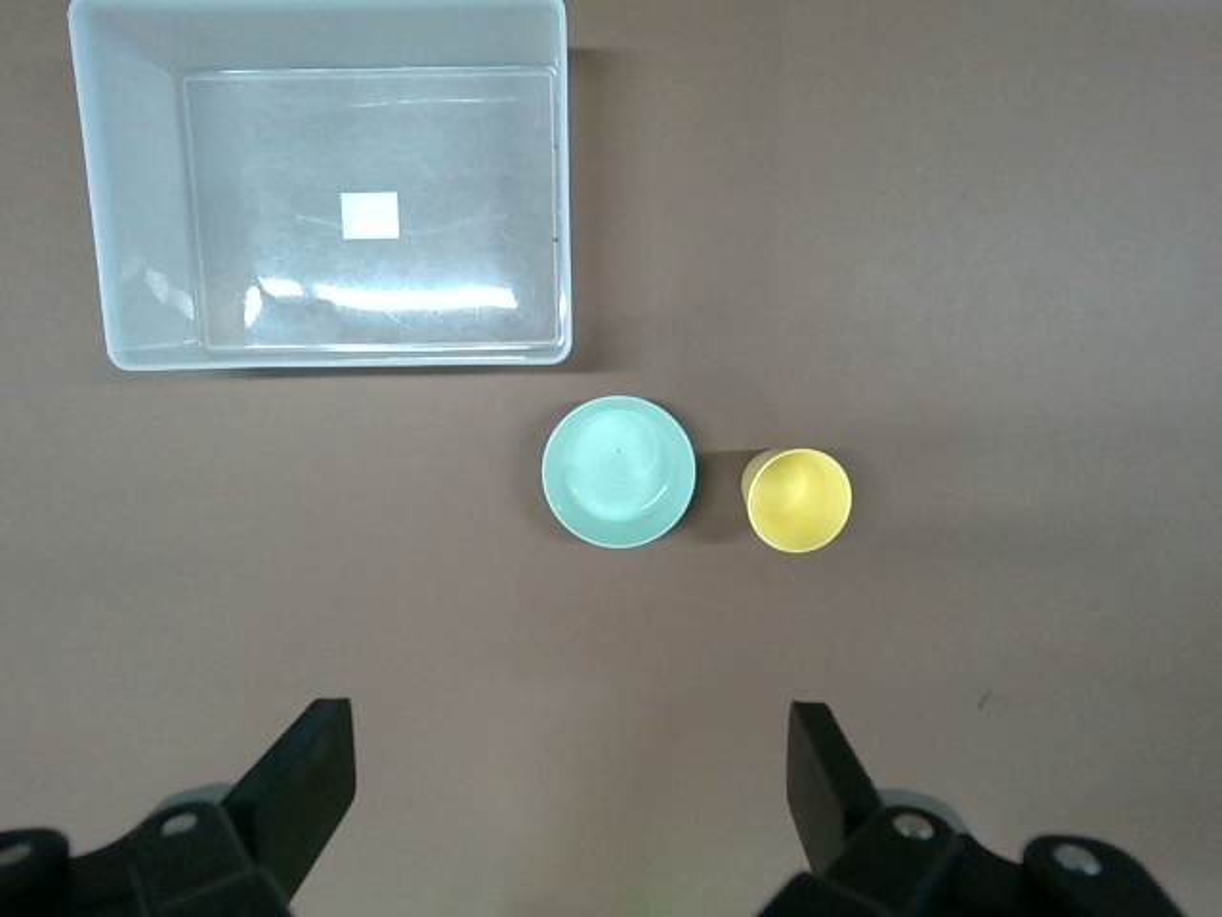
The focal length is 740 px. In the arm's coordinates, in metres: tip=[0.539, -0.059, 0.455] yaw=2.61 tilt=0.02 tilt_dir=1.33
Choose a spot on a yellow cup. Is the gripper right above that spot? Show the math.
Yellow cup: pixel (795, 488)
Spot straight below the gripper: (602, 481)
Gap right in the picture ≈ 0.153 m
Gap up in the picture ≈ -0.004 m
Picture right, in the arm's axes = (cos(yaw), sin(yaw)) = (cos(2.61), sin(2.61)) = (-0.862, 0.507)
Picture up, in the arm's axes = (-sin(yaw), cos(yaw)) = (-0.507, -0.862)
Move = gap right * picture right + gap up * picture up = 0.153 * (-0.862, 0.507) + (-0.004) * (-0.507, -0.862) = (-0.130, 0.081) m
Target = tip + move = (0.539, -0.059) + (-0.130, 0.081) = (0.409, 0.022) m
Length of the move = sqrt((-0.130)^2 + 0.081^2) = 0.153 m
Lined up (within 0.02 m)? 0.153 >= 0.02, so no
